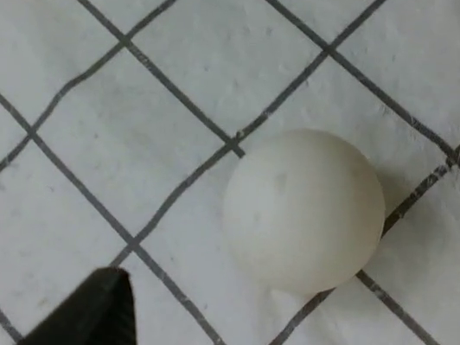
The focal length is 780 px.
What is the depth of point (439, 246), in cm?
20.4
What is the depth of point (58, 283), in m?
0.217
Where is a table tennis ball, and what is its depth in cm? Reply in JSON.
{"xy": [303, 215], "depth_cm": 17.8}
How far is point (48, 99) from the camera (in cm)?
23.6
